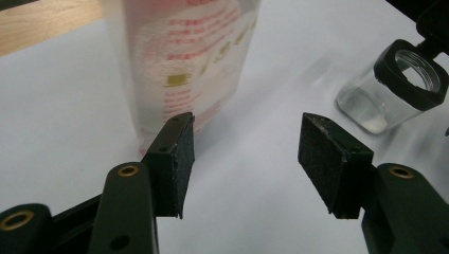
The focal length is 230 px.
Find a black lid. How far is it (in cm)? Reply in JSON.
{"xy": [423, 98], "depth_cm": 22.8}
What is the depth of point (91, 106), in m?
0.222
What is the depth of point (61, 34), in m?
0.249
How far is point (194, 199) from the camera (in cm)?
20.8
